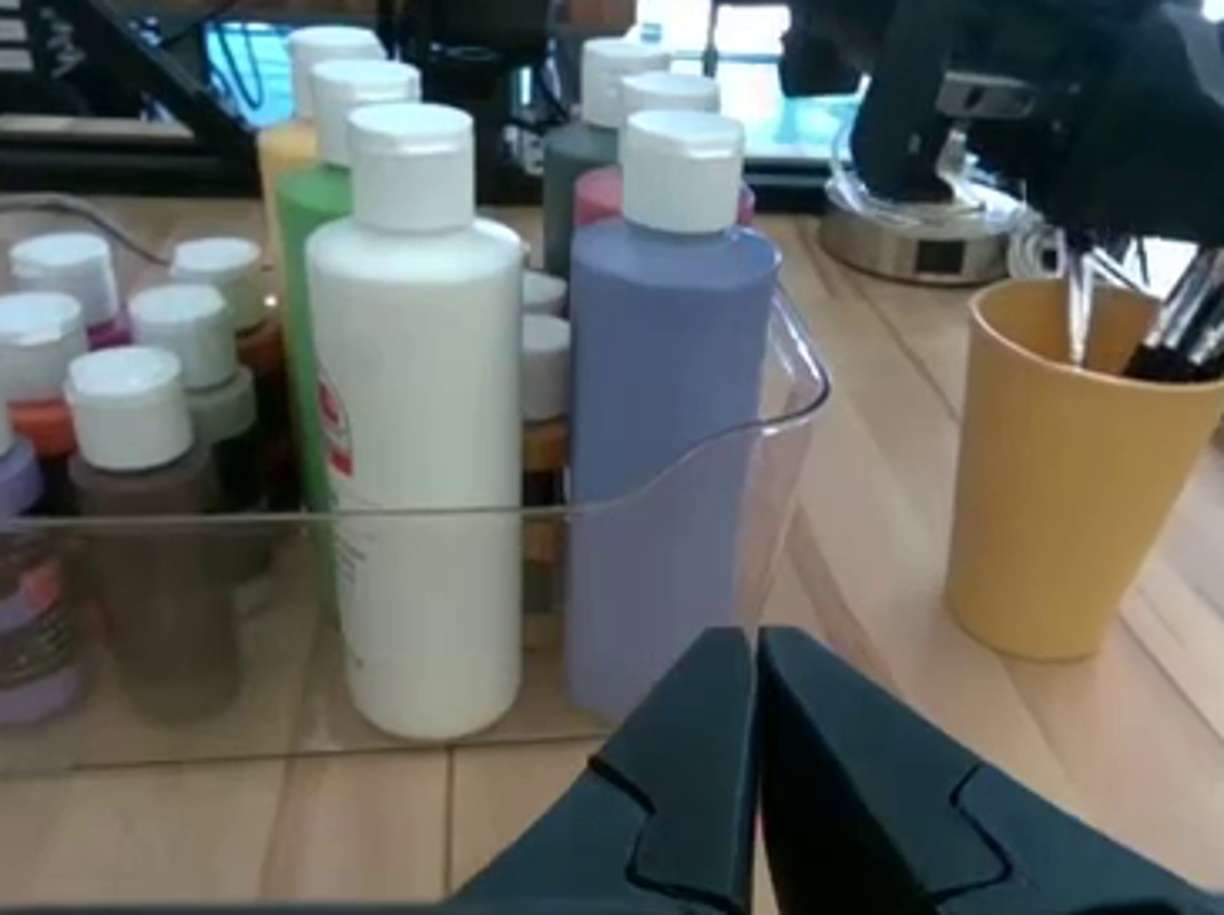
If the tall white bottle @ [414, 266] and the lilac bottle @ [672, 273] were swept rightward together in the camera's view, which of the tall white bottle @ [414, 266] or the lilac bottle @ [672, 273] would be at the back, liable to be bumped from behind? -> The tall white bottle
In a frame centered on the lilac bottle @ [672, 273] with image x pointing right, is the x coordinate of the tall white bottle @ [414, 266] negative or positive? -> Negative
